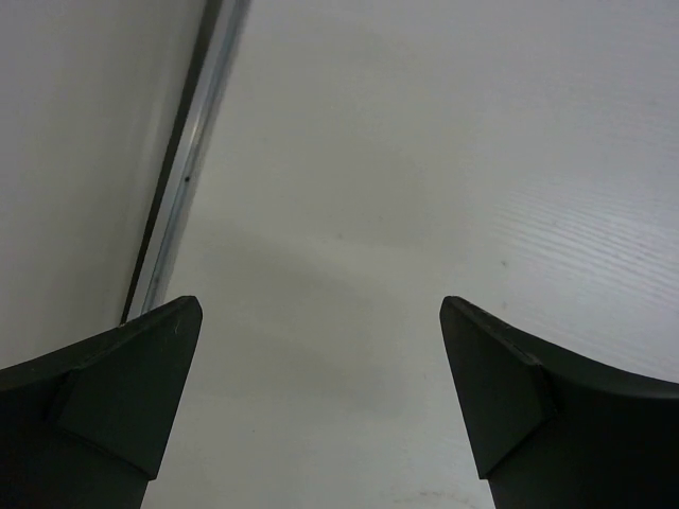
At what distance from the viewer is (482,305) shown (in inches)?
9.51

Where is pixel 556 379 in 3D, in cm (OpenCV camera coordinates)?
(4.0, 2.1, 7.3)

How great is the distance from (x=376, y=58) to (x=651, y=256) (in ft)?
0.636

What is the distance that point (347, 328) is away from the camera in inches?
10.07

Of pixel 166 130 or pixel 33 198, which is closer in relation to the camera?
pixel 33 198

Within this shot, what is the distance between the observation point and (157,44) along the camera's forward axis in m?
0.291

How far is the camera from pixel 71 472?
8.1 centimetres

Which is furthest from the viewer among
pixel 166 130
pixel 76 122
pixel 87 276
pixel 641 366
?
pixel 166 130

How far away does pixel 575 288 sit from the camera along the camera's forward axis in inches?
9.15

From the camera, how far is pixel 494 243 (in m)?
0.240

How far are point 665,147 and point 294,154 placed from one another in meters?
0.209

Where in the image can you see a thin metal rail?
(183, 191)

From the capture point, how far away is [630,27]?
0.742 feet

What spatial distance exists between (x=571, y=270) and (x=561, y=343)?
4.1 cm

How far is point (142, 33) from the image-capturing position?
275 millimetres

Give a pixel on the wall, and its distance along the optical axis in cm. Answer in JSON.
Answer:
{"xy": [74, 148], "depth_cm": 25.5}

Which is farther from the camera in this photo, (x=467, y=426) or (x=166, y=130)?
(x=166, y=130)

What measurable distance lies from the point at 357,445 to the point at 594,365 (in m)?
0.199

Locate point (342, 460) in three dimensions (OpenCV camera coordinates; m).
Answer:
(0.007, 0.125, 0.257)
